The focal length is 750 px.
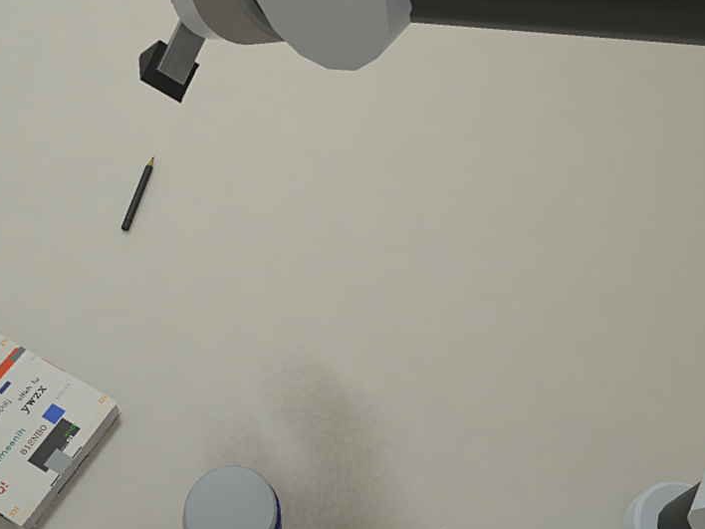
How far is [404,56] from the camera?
1.046 metres

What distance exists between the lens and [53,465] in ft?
2.228

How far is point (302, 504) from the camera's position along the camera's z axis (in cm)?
69.9

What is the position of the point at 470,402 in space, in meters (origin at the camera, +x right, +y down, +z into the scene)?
(0.120, 0.141, 0.767)

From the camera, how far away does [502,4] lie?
29.6cm

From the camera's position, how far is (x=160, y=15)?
3.483 feet

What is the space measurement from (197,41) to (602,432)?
54.5 cm

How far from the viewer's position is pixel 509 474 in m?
0.728

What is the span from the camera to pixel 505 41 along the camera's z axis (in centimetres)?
107.7

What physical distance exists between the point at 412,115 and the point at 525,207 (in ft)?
0.642

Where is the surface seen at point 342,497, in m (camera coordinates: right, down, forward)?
(-0.010, 0.219, 0.705)

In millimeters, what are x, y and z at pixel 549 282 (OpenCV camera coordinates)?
(222, 20, 854)

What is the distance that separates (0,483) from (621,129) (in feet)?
2.740

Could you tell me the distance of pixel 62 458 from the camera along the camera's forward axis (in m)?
0.683

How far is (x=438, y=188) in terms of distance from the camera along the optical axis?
920 millimetres

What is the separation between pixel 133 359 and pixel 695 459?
0.574 meters
